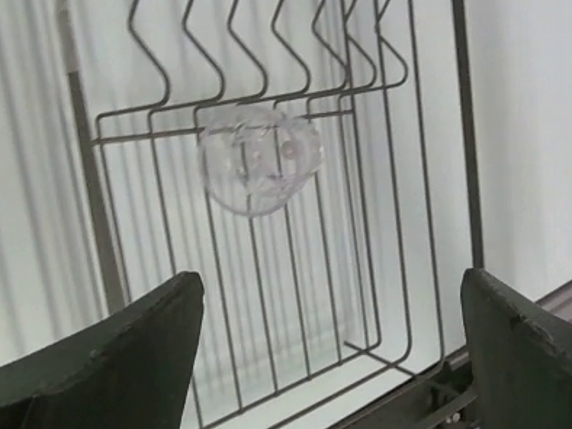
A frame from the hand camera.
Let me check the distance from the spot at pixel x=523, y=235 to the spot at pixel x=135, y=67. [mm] 469 millimetres.
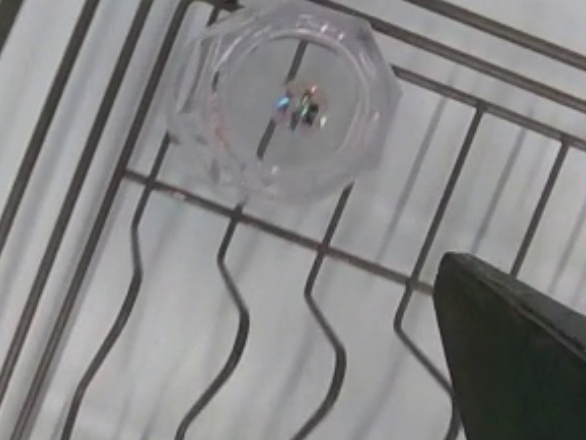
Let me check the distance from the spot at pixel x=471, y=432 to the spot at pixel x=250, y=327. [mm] 156 millimetres.
